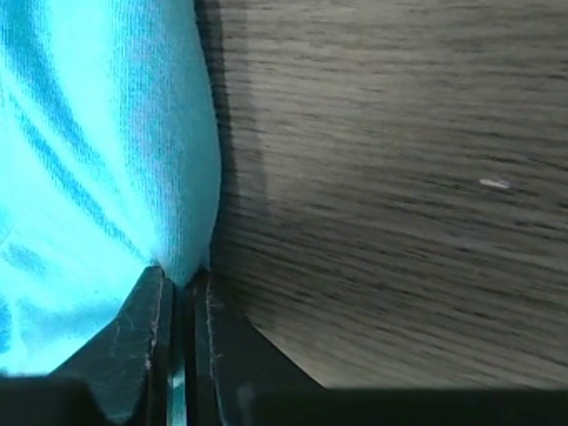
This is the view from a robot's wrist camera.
- Point (9, 27) further away than point (74, 336)? (Y/N)
- N
- I want to know how far point (204, 135) is from the camera.
- 12.9 centimeters
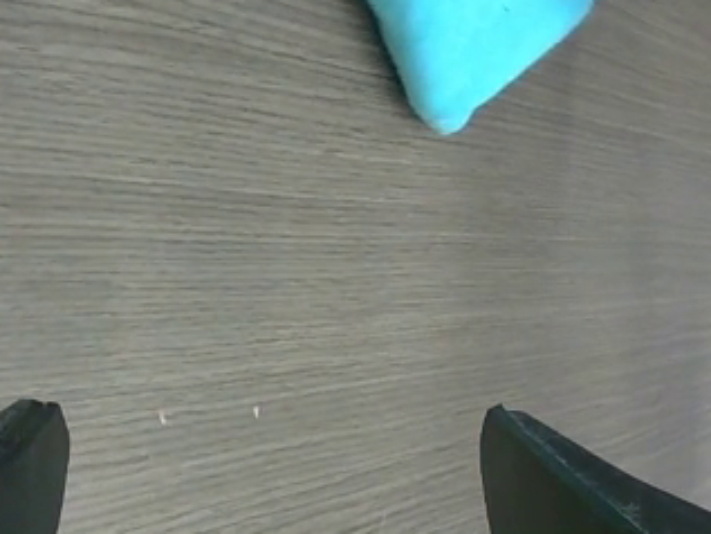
- Point (243, 384) further away than point (635, 512)? (Y/N)
- Y
- I want to know how far point (662, 310) is from the camera.
- 48.1 centimeters
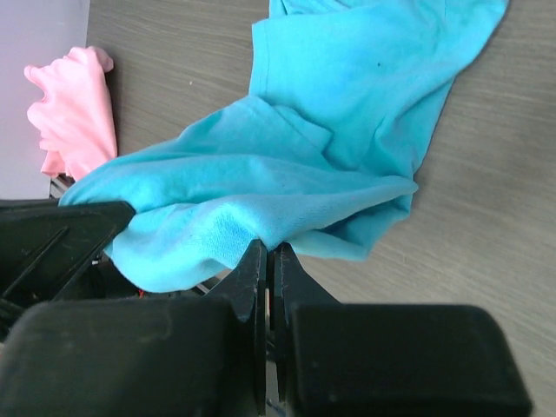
- Point (93, 114) further away than point (373, 208)? (Y/N)
- Y
- I want to know how far point (360, 233) is from the camera.
- 25.1 centimeters
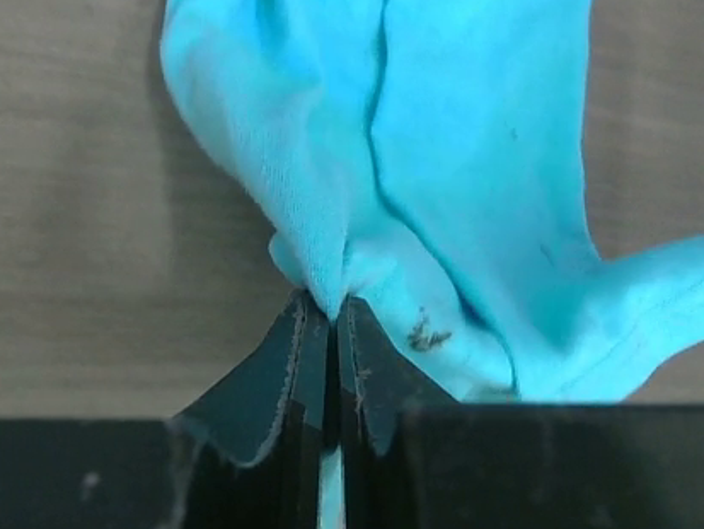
- I want to know how far point (224, 212) is from the camera.
- 24.0 centimeters
